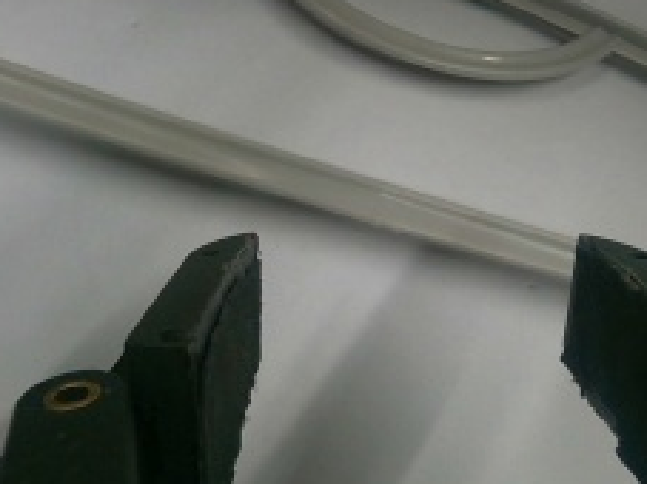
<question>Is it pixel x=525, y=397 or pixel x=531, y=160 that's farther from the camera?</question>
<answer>pixel x=531, y=160</answer>
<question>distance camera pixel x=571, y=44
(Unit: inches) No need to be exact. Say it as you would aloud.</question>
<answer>eight inches</answer>
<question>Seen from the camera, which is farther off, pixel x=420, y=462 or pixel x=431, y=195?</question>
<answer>pixel x=431, y=195</answer>
